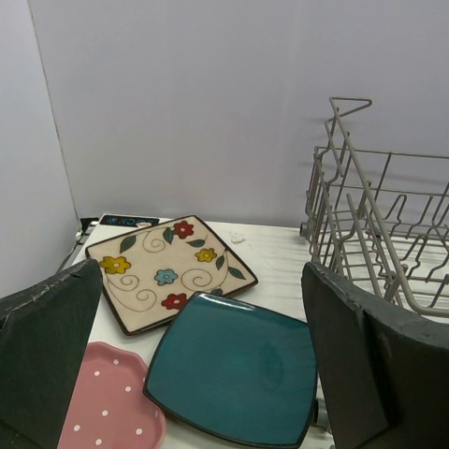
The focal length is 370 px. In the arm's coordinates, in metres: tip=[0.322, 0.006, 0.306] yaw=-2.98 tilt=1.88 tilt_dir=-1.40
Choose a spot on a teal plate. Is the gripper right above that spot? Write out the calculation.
Teal plate: pixel (233, 369)
Spot straight below the gripper: below the picture
Gap right in the picture ≈ 0.037 m
Gap up in the picture ≈ 0.152 m
Picture right, in the arm's axes = (cos(yaw), sin(yaw)) = (cos(-2.98), sin(-2.98)) = (-0.987, -0.161)
Picture up, in the arm's axes = (-sin(yaw), cos(yaw)) = (0.161, -0.987)
Move = gap right * picture right + gap up * picture up = 0.037 * (-0.987, -0.161) + 0.152 * (0.161, -0.987) = (-0.012, -0.156) m
New position = tip + move = (0.322, 0.006) + (-0.012, -0.156) = (0.310, -0.150) m
Length of the move = sqrt((-0.012)^2 + (-0.156)^2) = 0.156 m
Lined up (within 0.02 m)? 0.156 >= 0.02, so no
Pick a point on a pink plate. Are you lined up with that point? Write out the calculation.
Pink plate: pixel (110, 415)
Spot straight below the gripper: below the picture
Gap right in the picture ≈ -0.094 m
Gap up in the picture ≈ 0.100 m
Picture right, in the arm's axes = (cos(yaw), sin(yaw)) = (cos(-2.98), sin(-2.98)) = (-0.987, -0.161)
Picture up, in the arm's axes = (-sin(yaw), cos(yaw)) = (0.161, -0.987)
Move = gap right * picture right + gap up * picture up = -0.094 * (-0.987, -0.161) + 0.100 * (0.161, -0.987) = (0.109, -0.084) m
New position = tip + move = (0.322, 0.006) + (0.109, -0.084) = (0.431, -0.078) m
Length of the move = sqrt(0.109^2 + (-0.084)^2) = 0.138 m
Lined up (within 0.02 m)? 0.138 >= 0.02, so no
